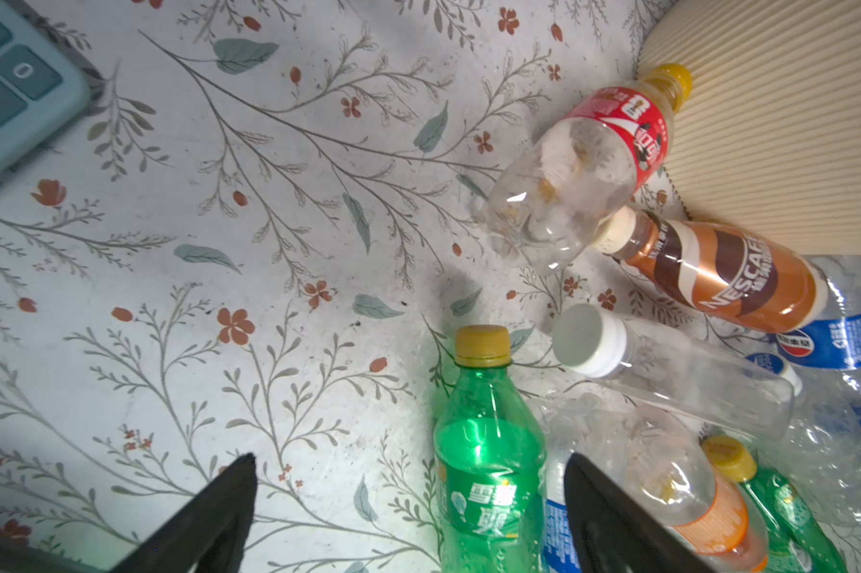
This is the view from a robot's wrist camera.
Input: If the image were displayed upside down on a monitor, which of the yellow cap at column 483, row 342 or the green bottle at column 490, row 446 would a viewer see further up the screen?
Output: the green bottle
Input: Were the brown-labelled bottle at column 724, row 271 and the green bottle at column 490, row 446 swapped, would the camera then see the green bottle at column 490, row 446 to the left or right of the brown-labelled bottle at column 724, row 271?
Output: right
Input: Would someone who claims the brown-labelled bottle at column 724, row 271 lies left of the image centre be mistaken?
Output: yes
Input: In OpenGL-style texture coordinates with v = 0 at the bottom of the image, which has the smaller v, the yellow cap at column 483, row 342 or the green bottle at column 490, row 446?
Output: the green bottle
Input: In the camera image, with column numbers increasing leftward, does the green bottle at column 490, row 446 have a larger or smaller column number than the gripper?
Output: smaller
